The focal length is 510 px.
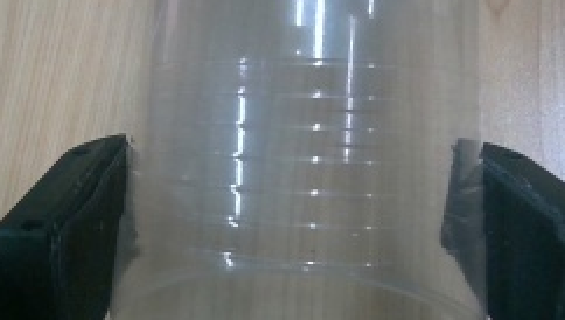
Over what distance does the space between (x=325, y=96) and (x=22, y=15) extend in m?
0.207

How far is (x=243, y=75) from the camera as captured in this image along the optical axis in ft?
0.263

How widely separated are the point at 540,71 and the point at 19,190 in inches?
7.59

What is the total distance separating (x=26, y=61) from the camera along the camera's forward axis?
21.9 centimetres

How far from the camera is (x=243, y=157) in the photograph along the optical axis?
0.263ft

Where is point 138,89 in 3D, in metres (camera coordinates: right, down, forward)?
(-0.057, -0.028, 0.198)

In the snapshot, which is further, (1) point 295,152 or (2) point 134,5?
(2) point 134,5

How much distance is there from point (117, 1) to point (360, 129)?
6.82 inches

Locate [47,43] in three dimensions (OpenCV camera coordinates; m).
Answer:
(-0.105, -0.052, 0.219)

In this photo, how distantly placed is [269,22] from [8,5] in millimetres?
209

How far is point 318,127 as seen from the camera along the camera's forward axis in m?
0.079

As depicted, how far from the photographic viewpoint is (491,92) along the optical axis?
162 mm

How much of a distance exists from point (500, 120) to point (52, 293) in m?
0.137

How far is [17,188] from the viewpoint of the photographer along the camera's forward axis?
0.651 feet

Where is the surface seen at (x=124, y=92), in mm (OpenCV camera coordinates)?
(-64, -27, 199)

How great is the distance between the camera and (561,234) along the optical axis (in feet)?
0.236

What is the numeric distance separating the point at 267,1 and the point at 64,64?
0.163 meters

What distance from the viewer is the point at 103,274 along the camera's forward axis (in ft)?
0.279

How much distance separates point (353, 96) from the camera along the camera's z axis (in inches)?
3.11
